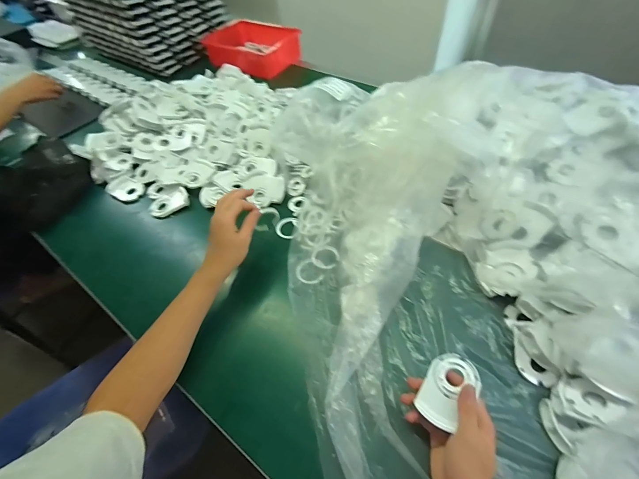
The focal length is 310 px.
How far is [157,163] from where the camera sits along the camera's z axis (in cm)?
77.1

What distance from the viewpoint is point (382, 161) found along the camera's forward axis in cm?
51.4

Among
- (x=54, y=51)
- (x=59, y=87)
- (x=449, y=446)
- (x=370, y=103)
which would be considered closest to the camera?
(x=449, y=446)

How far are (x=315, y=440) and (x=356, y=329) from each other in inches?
5.99

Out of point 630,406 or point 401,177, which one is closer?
point 630,406

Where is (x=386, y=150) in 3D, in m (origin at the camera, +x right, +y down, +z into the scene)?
(0.108, -0.144, 0.504)

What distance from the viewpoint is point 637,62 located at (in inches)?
66.13

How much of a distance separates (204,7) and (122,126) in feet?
2.06

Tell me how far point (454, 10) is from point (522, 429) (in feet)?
4.08

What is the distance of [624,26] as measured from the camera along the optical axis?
5.488 feet

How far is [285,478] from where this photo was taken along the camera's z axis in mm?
387

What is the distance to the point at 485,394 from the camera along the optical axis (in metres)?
0.42

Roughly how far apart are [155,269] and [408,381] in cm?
47.7

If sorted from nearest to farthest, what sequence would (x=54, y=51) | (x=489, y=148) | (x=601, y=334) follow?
(x=601, y=334)
(x=489, y=148)
(x=54, y=51)

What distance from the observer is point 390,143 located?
0.50 metres

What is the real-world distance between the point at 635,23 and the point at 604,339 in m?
2.21

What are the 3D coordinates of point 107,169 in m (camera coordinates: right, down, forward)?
(-0.513, -0.169, 0.751)

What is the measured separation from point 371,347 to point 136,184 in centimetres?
65.6

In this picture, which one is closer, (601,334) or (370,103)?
(601,334)

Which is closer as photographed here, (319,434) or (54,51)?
(319,434)

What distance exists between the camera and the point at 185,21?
1109 millimetres

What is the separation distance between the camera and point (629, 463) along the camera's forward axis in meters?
0.34

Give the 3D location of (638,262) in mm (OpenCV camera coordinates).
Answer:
(402, 29, 391)
